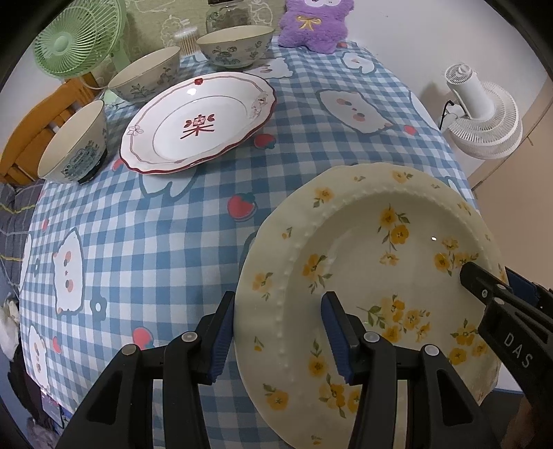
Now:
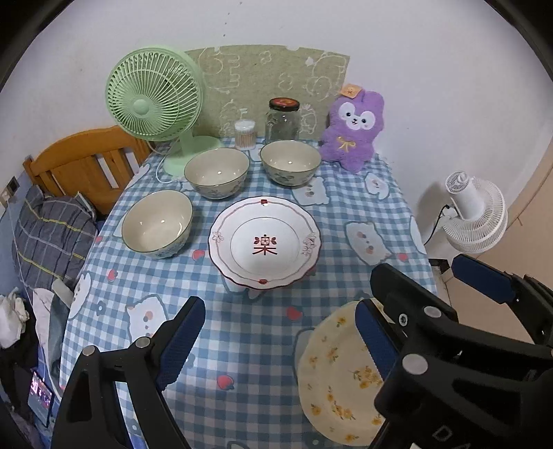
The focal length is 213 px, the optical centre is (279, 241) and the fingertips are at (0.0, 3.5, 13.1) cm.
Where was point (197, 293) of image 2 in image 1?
[111, 208]
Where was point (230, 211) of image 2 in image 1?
[154, 101]
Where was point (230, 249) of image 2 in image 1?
[152, 141]
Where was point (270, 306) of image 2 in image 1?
[200, 201]
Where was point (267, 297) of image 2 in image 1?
[197, 189]
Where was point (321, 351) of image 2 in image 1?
[280, 259]
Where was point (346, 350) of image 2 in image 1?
[339, 260]
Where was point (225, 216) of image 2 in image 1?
[148, 107]
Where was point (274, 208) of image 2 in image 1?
[213, 84]
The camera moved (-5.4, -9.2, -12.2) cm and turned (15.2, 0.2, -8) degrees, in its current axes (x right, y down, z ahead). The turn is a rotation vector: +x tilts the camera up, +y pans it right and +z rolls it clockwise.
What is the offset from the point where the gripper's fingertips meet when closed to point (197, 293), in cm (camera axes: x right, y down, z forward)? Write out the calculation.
In image 1: (111, 208)
Lens distortion: too large to triangulate
Estimated depth ≈ 30.5 cm
Right of the camera ≈ -12.5 cm
Down from the camera ≈ 8.0 cm
Offset = (right, down, depth) − fingertips = (-12.5, 8.0, 30.5) − (0.0, 3.5, 13.1) = (-12.5, 4.5, 17.4) cm
Between the fingers? no
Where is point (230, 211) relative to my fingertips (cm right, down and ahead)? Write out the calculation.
In image 1: (154, 101)
Lens distortion: too large to triangulate
Estimated depth ≈ 36.1 cm
Right of the camera ≈ -8.5 cm
Down from the camera ≈ -5.2 cm
Offset = (right, down, depth) − fingertips = (-8.5, -5.2, 36.1) − (0.0, 3.5, 13.1) = (-8.5, -8.7, 23.0) cm
Between the fingers? no
